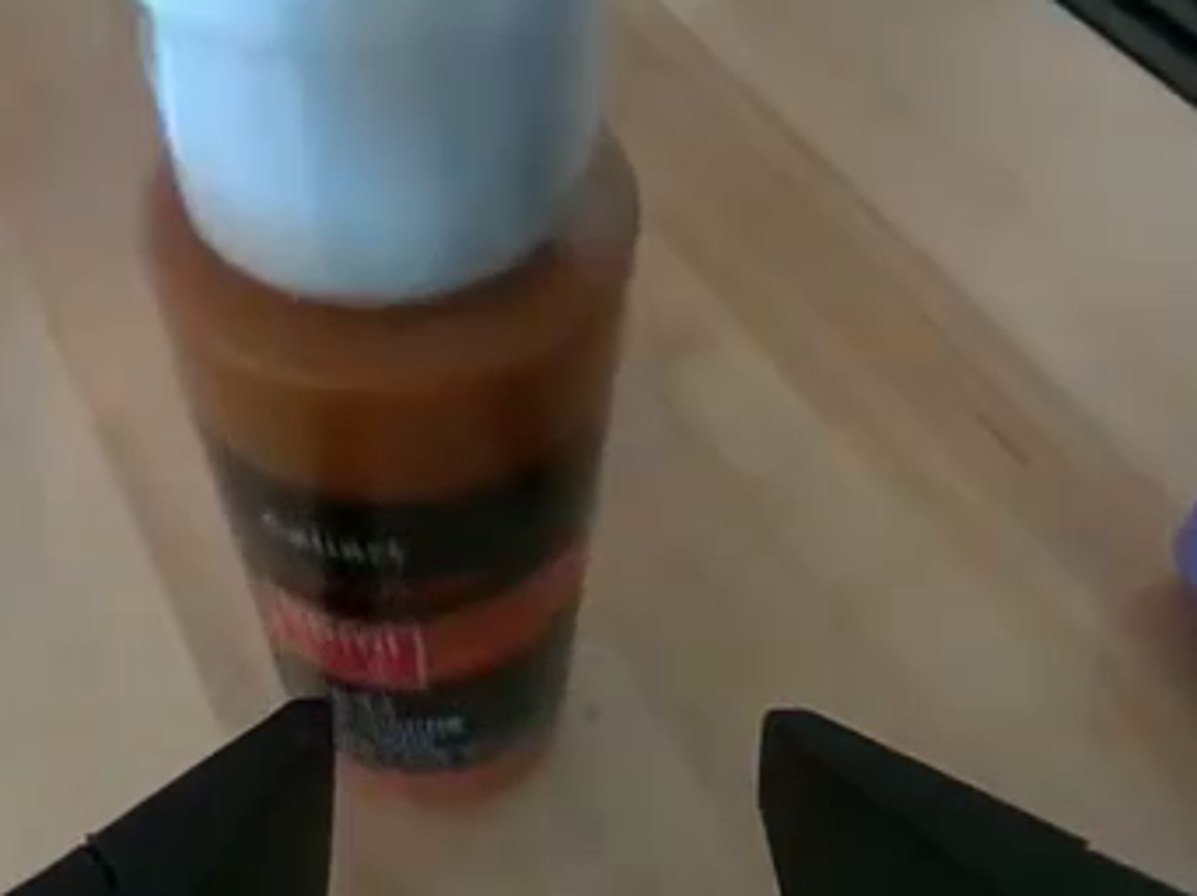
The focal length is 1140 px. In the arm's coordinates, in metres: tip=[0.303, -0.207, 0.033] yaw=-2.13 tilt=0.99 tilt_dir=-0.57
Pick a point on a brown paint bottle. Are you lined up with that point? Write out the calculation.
Brown paint bottle: pixel (386, 439)
Where the gripper would land, going straight down: (552, 750)
Offset right in the image ≈ -0.015 m
Offset up in the image ≈ -0.003 m
Image right, in the arm's axes = (cos(yaw), sin(yaw)) = (cos(-2.13), sin(-2.13)) = (-0.531, -0.848)
Image up, in the arm's axes = (-sin(yaw), cos(yaw)) = (0.848, -0.531)
Move = offset right * image right + offset up * image up = -0.015 * (-0.531, -0.848) + (-0.003) * (0.848, -0.531) = (0.005, 0.014) m
Goal = tip + move = (0.303, -0.207) + (0.005, 0.014) = (0.308, -0.193) m
Length of the move = sqrt(0.005^2 + 0.014^2) = 0.015 m
Lined up (within 0.02 m)? 0.015 < 0.02, so yes
